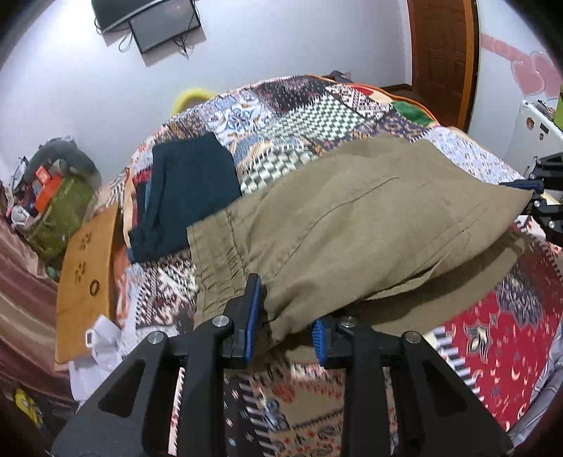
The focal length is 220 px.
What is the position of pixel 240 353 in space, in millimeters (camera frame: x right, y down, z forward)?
(-15, 46, 67)

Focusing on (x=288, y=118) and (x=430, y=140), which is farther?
(x=288, y=118)

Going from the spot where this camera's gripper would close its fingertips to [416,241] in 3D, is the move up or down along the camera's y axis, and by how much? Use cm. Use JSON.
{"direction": "up", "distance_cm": 2.6}

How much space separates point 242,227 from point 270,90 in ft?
2.10

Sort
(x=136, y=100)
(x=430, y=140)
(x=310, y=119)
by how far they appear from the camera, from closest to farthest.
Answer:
(x=430, y=140), (x=310, y=119), (x=136, y=100)

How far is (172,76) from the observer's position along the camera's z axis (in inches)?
39.77

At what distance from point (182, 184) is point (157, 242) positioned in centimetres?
13.7

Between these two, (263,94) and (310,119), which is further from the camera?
(263,94)

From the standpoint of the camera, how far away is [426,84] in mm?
1457

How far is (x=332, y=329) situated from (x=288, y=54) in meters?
1.73

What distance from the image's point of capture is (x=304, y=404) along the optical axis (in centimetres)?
10.4

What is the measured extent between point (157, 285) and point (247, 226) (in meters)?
0.27

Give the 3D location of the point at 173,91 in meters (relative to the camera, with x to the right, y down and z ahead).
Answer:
(-0.722, -0.893, 1.088)

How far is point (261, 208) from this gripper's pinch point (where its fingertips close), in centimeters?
7.5

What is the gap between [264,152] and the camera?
37.7 centimetres

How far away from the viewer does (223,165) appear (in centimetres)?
42.9

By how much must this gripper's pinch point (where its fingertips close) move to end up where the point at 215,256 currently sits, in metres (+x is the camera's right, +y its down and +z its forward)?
(-0.059, -0.008, 0.052)

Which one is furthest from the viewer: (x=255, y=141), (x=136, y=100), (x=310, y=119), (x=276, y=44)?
(x=276, y=44)

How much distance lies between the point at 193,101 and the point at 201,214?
1.27 metres

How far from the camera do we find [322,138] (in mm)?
461

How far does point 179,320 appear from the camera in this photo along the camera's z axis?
0.27 m

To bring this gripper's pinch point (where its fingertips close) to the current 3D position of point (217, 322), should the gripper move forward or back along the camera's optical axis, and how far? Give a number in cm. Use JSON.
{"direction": "back", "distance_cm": 5.2}

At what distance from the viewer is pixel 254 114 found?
1.980 ft

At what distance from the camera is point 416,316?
0.380ft

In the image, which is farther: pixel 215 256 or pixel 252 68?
pixel 252 68

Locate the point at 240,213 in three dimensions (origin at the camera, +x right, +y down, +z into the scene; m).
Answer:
(-0.040, -0.013, 0.205)

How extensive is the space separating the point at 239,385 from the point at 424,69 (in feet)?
8.20
